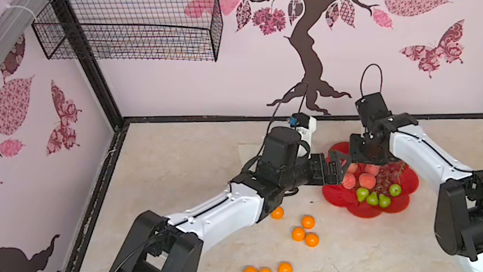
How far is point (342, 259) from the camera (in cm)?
95.1
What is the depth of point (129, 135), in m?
1.205
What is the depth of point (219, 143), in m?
1.186
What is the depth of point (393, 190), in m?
1.034
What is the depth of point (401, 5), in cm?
101.5
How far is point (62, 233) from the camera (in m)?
0.980
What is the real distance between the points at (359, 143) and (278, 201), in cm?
34.4
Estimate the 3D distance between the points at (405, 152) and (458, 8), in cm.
47.9
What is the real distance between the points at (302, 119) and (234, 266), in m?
0.376
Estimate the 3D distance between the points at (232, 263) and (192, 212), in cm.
41.5
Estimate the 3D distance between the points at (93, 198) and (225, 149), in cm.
37.8
